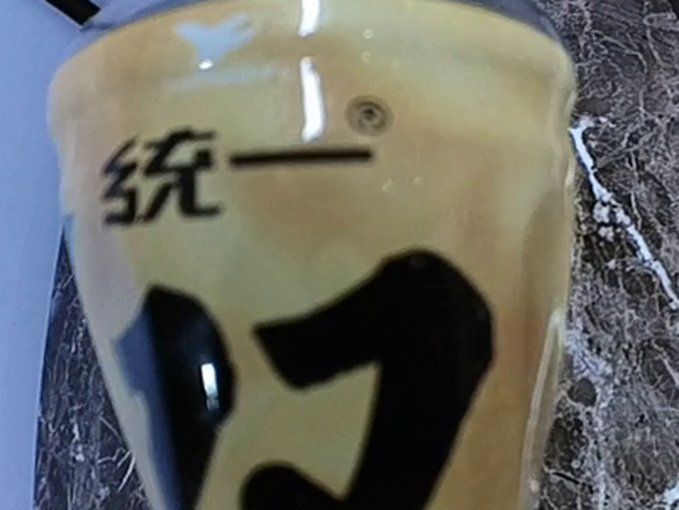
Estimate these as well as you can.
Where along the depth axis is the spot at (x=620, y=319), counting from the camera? About 12.0 inches.
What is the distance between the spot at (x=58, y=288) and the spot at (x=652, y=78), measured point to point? About 25.8 inches.
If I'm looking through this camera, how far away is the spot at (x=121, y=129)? About 2.0 inches.
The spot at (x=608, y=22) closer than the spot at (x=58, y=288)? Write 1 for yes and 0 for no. 1
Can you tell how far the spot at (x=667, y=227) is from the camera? About 12.0 inches.
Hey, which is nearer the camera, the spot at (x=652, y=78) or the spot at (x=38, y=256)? The spot at (x=652, y=78).
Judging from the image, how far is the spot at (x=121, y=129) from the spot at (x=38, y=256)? About 28.9 inches.
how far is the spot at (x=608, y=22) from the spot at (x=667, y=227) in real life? About 6.5 inches.
